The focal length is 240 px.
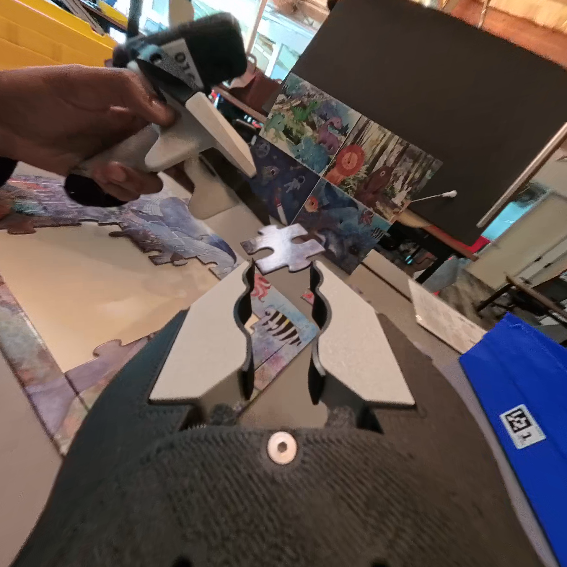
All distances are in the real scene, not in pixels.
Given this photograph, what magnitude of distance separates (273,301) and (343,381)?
206mm

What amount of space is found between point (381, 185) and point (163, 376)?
429mm

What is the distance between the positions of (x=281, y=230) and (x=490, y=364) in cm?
36.9

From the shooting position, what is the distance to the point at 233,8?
4.817 m

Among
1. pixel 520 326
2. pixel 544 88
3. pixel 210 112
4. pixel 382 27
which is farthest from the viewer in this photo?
pixel 382 27

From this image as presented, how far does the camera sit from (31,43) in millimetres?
350

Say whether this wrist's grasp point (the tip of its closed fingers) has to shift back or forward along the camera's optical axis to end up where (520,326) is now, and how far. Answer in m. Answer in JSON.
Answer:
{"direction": "forward", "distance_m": 0.166}

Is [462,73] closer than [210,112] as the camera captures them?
No

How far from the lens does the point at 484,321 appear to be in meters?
3.343

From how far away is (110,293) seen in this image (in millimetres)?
181

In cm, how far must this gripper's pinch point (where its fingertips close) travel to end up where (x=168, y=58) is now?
15.2

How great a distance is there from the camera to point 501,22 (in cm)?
347.7

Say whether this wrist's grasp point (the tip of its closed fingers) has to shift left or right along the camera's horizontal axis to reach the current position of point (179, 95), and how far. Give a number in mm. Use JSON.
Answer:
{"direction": "left", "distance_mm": 66}

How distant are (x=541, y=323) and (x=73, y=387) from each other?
6.788 metres

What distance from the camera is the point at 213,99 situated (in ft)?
6.584

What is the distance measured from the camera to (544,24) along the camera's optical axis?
3.256 meters

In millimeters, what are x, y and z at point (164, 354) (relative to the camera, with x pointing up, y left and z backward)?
(-22, 37, -75)

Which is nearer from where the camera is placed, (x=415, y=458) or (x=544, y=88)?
(x=415, y=458)

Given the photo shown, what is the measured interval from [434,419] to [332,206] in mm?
415

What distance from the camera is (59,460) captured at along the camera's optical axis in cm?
10.9

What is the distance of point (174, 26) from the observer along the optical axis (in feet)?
0.659

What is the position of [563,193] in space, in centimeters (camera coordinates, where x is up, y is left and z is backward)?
(186.1, -577.3, -490.8)

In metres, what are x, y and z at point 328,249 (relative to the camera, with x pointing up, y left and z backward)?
(0.064, -0.085, -0.450)

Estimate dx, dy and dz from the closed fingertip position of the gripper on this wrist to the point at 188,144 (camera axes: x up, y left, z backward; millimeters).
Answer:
(77, 62, -4)

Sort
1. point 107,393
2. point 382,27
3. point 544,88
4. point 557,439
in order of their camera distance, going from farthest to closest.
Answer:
point 382,27 → point 544,88 → point 557,439 → point 107,393

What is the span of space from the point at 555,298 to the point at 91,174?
5430mm

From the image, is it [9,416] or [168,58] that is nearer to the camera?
[9,416]
